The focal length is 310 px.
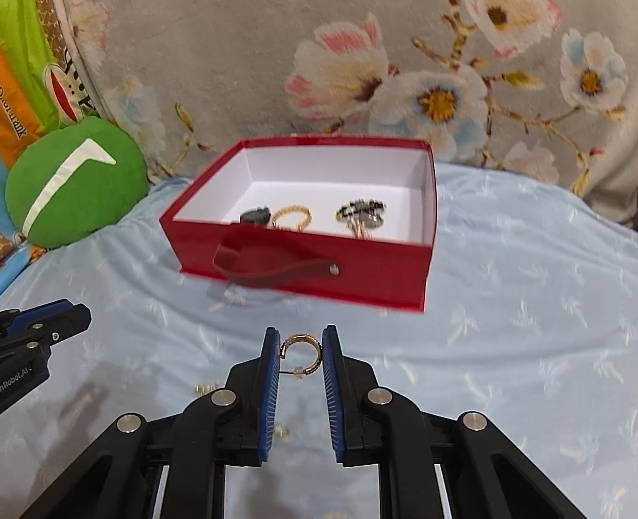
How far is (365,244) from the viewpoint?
0.285m

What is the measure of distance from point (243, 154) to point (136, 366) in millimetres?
399

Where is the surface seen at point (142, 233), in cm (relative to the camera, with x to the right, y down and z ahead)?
(-31.8, -4.8, 49.6)

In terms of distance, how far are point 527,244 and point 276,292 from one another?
0.373m

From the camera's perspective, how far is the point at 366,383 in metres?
0.086

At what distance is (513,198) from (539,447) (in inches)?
15.41

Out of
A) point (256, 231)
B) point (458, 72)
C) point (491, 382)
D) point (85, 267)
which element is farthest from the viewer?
point (85, 267)

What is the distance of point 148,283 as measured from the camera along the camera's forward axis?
0.392 m

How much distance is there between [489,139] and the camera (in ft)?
1.576

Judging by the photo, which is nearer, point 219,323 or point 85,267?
point 219,323

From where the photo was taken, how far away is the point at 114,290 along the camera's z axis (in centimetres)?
37.6

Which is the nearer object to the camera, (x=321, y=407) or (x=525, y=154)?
(x=321, y=407)

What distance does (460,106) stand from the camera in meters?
0.441

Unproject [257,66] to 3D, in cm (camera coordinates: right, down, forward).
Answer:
(-10.0, -32.9, 45.0)

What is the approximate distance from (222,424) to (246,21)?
54.1 cm

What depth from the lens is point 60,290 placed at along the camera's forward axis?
1.270ft

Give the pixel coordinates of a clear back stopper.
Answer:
(299, 372)

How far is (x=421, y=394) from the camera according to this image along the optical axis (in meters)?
0.243
